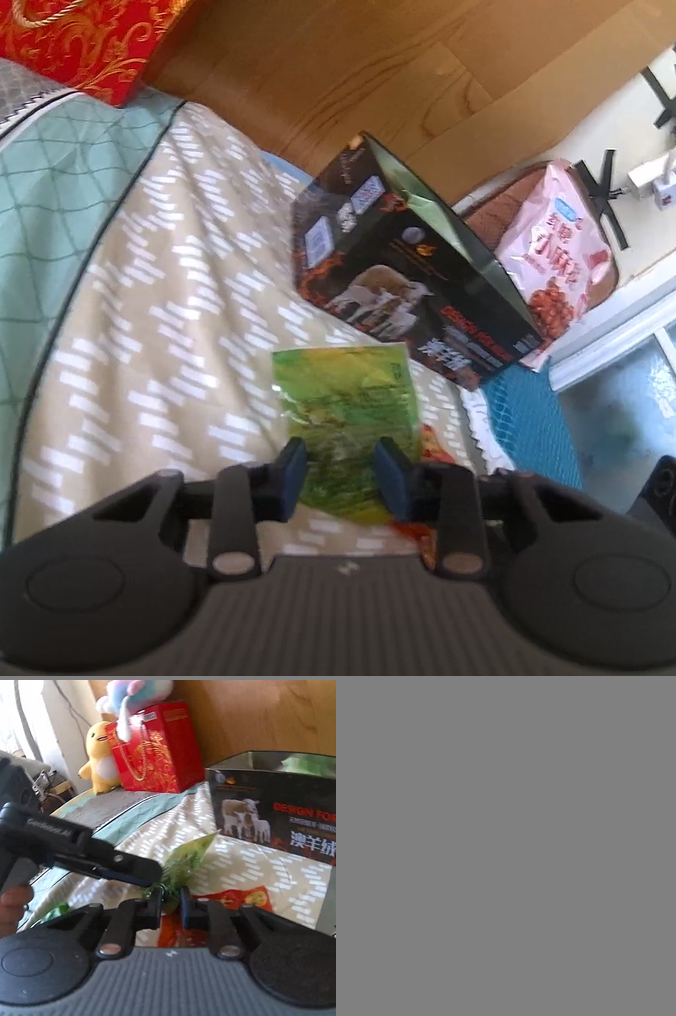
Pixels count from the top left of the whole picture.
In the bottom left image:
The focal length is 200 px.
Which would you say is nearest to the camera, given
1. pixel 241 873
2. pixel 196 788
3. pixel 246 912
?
pixel 246 912

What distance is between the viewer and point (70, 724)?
660 millimetres

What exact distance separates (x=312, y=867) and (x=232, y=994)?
0.17 metres

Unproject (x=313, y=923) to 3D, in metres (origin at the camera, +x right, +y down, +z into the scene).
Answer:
(0.108, 0.057, 0.115)

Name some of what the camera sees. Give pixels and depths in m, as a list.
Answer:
- box (298, 820): 0.159 m
- red packet (232, 900): 0.156 m

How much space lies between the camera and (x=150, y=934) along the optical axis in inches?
6.12

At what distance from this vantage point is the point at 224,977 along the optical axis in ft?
0.15

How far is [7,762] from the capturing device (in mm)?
138

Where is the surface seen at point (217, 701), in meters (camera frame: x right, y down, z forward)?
(0.101, -0.299, 0.327)

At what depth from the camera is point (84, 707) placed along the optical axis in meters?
0.63

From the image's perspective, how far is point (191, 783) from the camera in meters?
0.44

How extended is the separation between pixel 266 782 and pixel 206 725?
1.000 feet

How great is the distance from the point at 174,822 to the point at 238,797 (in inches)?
4.56

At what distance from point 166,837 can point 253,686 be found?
318 millimetres

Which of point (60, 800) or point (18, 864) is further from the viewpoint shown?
point (60, 800)

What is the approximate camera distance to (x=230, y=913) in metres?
0.08

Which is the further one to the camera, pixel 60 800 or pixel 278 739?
pixel 60 800

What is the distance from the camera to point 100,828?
1.177ft
